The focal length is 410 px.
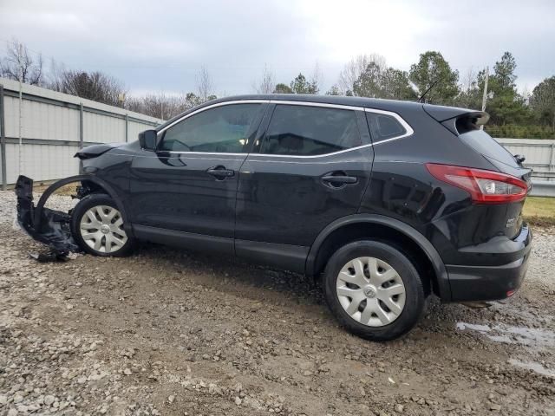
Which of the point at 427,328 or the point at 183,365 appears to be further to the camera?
the point at 427,328

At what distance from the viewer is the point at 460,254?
2928mm

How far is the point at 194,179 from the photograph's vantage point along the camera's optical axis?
388cm

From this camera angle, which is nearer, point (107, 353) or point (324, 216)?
point (107, 353)

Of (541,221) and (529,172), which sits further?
(541,221)

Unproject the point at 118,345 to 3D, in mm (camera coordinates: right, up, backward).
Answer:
(-1116, -964, -2902)

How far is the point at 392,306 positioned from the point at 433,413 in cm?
81

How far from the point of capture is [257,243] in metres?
3.64

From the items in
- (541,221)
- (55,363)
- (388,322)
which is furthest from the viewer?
(541,221)

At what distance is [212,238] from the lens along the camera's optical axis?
3848 millimetres

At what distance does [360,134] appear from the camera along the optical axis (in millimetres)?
3309

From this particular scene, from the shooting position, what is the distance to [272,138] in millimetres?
3660

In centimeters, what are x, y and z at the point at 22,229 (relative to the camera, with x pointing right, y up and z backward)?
(-291, -24, -472)

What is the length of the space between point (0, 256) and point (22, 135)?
24.5ft

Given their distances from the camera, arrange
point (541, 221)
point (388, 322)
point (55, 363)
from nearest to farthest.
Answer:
1. point (55, 363)
2. point (388, 322)
3. point (541, 221)

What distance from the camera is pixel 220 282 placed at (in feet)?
14.0

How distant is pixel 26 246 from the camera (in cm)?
484

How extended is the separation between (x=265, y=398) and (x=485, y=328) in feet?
7.40

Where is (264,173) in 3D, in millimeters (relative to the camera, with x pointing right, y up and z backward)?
(-108, 293, -3545)

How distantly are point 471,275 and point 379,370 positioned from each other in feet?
3.07

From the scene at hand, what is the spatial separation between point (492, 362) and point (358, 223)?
1429mm

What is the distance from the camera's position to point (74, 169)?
44.2ft

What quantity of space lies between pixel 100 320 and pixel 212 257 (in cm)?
178
